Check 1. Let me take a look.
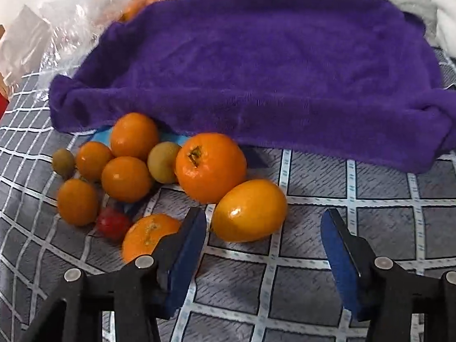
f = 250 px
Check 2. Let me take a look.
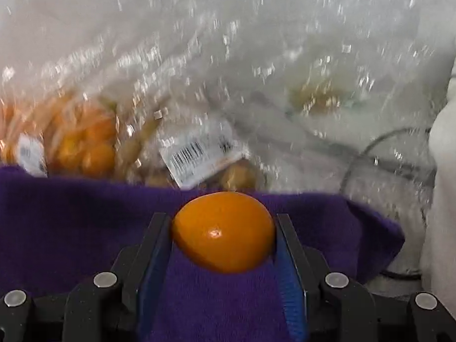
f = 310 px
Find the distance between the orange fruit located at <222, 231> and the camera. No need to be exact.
~99 mm
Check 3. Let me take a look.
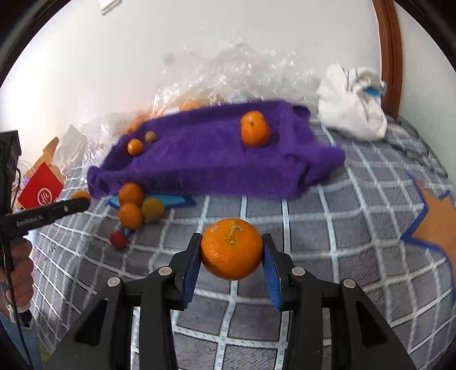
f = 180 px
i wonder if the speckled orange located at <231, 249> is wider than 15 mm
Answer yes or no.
Yes
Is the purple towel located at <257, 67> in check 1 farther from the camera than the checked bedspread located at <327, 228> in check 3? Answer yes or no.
Yes
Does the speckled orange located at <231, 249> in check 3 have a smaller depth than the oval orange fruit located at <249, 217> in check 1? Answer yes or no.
Yes
